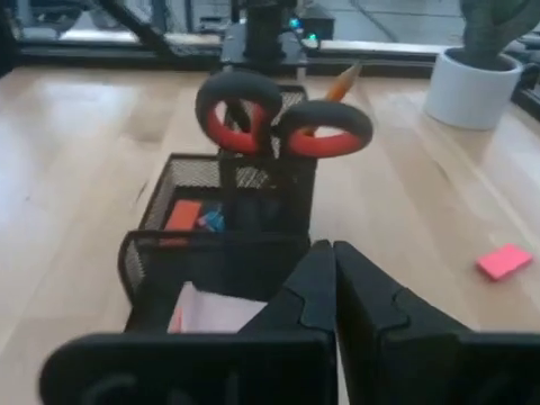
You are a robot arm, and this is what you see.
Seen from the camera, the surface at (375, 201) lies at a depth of 32.3 centimetres.
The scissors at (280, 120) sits 15.0 centimetres from the camera.
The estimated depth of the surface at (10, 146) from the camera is 37.3 centimetres.
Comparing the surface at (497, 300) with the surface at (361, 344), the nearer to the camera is the surface at (361, 344).
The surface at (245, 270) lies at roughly 23.0 centimetres from the camera.
